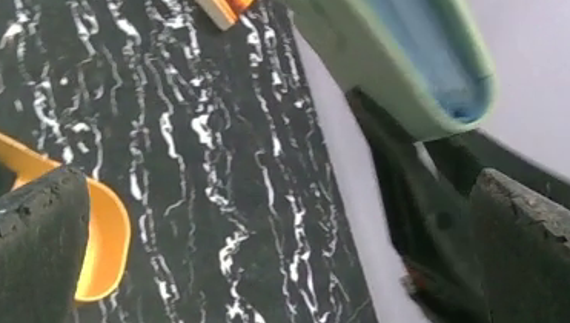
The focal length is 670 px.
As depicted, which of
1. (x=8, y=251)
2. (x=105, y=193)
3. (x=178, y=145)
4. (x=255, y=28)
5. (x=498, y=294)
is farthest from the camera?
(x=255, y=28)

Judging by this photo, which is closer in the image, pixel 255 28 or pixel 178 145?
pixel 178 145

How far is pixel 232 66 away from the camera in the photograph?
0.841 metres

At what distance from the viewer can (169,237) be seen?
0.657 m

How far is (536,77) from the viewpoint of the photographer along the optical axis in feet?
2.561

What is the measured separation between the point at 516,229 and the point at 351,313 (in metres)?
0.734

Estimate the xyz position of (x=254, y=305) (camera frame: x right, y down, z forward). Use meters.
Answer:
(-0.032, 0.149, 0.710)

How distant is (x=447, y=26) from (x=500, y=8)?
2.130 ft

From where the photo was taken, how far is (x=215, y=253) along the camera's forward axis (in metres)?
0.696

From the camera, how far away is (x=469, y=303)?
0.809 ft

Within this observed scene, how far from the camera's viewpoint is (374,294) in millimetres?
885

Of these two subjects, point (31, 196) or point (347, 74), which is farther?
point (347, 74)

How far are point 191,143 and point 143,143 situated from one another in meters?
0.067

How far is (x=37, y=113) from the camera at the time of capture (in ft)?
1.950

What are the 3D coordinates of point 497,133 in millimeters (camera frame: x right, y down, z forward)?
(259, -36, 810)

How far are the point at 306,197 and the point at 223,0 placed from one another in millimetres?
274

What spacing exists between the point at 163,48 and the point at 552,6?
461 millimetres

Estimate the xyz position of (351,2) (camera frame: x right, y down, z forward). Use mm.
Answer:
(22, -52, 214)

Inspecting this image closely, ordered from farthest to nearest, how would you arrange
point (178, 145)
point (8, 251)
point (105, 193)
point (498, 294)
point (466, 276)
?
point (178, 145), point (105, 193), point (466, 276), point (498, 294), point (8, 251)

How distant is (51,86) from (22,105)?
0.134ft

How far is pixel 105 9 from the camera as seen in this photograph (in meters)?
0.706

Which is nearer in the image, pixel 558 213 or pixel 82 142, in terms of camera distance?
pixel 558 213

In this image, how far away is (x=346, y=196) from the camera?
36.35 inches
